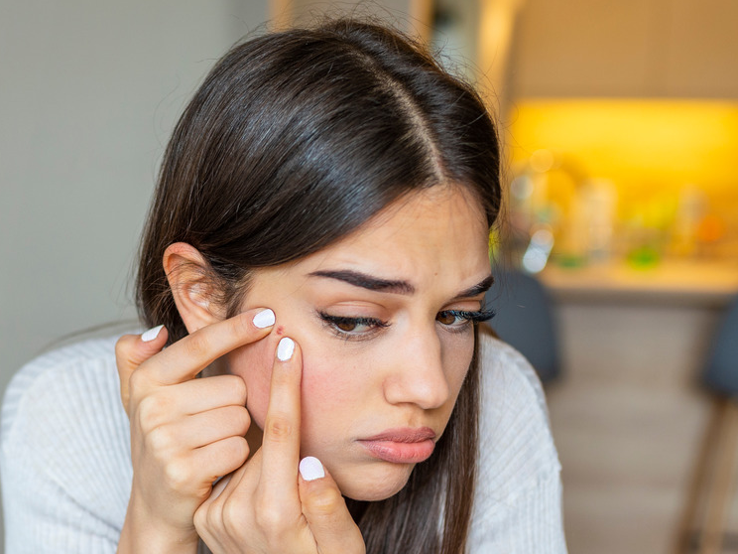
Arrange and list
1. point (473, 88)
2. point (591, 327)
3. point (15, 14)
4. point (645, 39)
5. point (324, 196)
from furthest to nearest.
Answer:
point (645, 39), point (591, 327), point (15, 14), point (473, 88), point (324, 196)

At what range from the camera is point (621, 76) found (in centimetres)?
371

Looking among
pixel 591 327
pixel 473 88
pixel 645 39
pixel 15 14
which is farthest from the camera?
pixel 645 39

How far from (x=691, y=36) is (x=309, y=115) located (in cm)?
324

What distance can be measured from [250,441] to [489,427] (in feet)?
1.08

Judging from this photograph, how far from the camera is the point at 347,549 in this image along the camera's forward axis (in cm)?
93

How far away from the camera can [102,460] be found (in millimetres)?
1155

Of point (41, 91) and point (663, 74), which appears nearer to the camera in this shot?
point (41, 91)

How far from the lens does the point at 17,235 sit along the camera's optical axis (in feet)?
7.32

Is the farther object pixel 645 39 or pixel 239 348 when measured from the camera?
pixel 645 39

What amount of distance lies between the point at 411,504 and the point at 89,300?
4.52ft

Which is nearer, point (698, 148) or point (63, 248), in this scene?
point (63, 248)

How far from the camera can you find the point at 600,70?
147 inches

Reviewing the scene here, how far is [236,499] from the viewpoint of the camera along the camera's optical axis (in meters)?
0.92

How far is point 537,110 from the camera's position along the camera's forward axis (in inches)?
157

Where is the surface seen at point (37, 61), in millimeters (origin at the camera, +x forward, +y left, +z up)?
(2174, 833, 542)

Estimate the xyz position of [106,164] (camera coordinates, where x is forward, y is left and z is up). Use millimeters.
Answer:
(2206, 666, 286)

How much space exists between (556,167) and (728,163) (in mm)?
835

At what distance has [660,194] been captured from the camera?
12.9ft

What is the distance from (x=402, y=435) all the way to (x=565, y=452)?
197 centimetres

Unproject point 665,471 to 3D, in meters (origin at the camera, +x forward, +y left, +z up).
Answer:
(2.72, -0.90, -0.59)

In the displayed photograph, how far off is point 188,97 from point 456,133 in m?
1.37

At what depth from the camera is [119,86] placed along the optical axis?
218 centimetres
